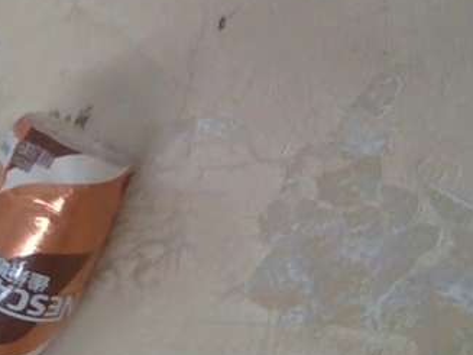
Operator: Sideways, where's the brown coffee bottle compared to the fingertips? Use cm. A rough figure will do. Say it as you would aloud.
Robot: Left by seven centimetres
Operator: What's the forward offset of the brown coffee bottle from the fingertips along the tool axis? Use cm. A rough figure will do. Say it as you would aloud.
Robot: Eleven centimetres
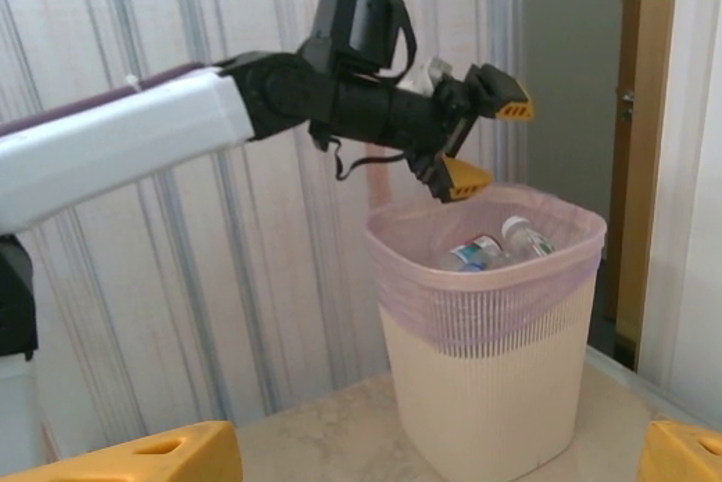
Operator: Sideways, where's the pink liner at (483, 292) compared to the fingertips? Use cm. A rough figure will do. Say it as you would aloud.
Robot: Right by four centimetres
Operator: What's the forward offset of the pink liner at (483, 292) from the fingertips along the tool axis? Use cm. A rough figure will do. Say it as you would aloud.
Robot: Thirty-eight centimetres
